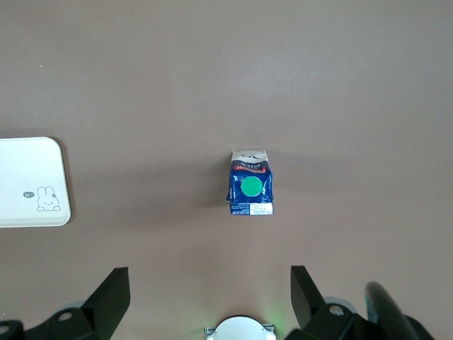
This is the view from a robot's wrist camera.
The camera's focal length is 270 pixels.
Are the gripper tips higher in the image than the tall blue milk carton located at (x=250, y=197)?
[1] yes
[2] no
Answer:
2
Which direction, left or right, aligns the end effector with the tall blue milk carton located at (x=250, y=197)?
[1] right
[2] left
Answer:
1
